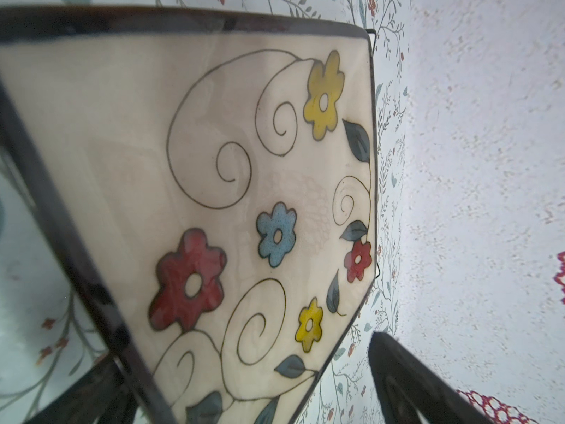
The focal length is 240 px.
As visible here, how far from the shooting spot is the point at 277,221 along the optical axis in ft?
0.450

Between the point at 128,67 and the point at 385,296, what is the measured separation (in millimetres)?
417

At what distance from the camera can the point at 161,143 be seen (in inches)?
3.11

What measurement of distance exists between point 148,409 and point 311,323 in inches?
4.78

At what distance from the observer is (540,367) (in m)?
0.399

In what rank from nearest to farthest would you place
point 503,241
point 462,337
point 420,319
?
point 503,241 < point 462,337 < point 420,319

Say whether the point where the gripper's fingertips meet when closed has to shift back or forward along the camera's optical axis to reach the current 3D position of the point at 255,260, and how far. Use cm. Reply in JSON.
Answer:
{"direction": "forward", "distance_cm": 3.3}

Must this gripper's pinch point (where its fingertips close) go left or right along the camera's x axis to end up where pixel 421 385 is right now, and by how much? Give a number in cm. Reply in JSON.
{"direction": "right", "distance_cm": 5.2}

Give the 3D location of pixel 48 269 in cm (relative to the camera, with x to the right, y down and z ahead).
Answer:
(-8.8, 2.0, 8.1)

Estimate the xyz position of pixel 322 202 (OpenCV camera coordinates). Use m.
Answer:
(0.027, -0.007, 0.172)

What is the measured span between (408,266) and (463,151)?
210 millimetres

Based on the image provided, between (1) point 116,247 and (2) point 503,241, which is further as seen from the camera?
(2) point 503,241

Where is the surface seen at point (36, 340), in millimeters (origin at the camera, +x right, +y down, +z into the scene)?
(-93, 46, 81)

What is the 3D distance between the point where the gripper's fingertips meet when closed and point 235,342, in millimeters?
35

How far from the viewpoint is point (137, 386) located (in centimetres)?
7.6

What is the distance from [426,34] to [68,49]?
1.366 feet

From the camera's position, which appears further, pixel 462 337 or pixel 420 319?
pixel 420 319

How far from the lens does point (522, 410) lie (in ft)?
1.437

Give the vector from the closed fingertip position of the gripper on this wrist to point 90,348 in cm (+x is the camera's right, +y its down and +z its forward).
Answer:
(-7.3, 0.5, 0.1)

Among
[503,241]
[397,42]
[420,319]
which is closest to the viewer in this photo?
[397,42]

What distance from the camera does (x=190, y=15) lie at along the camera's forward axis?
8.3cm

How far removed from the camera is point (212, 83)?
0.296 feet

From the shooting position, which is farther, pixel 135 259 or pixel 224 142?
pixel 224 142

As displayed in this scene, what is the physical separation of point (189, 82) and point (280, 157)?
2.36 inches

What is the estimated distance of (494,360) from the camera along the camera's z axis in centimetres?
43.8

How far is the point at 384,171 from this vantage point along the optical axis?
0.312m
